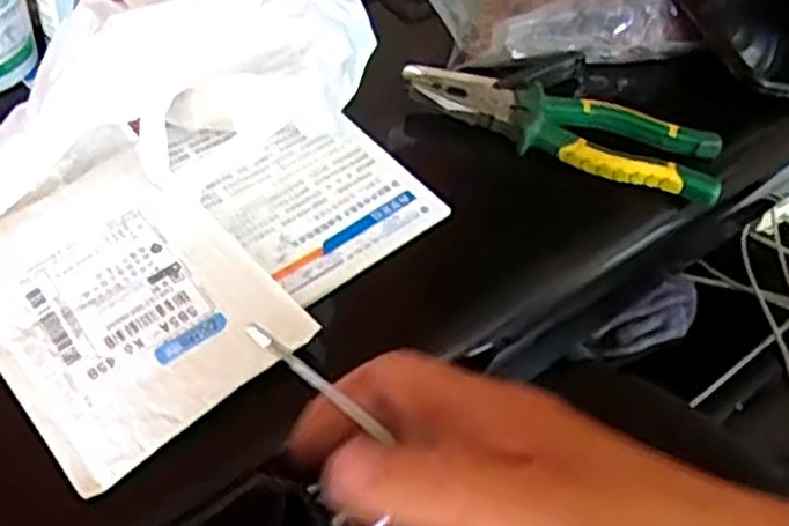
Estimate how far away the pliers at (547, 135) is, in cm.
55.7
